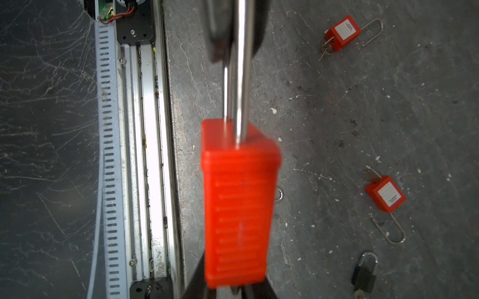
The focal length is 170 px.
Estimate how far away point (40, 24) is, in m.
0.335
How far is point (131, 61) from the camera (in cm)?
32.7
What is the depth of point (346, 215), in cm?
30.2
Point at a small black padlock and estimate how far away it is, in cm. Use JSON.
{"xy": [361, 282], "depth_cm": 6.4}
